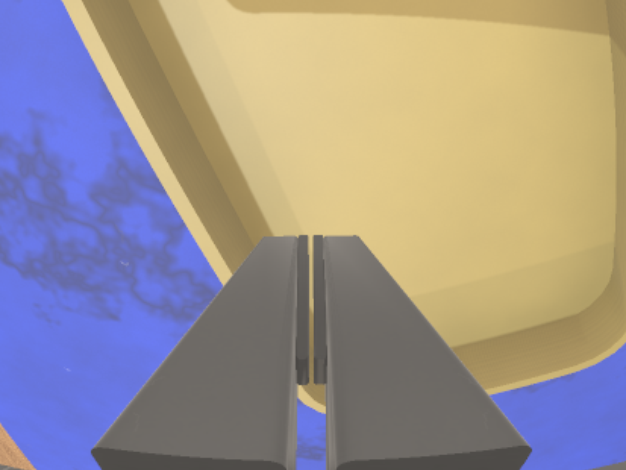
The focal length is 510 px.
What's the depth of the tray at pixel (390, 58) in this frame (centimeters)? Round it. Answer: Close to 16 centimeters.
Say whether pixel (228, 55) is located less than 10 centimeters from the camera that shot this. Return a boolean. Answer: false
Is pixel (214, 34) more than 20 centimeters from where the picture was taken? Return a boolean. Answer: false
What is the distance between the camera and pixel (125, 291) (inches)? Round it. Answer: 10 inches.
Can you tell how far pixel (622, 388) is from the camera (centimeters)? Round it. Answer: It's 29 centimeters away.
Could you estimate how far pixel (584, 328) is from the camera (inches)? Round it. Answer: It's 9 inches away.
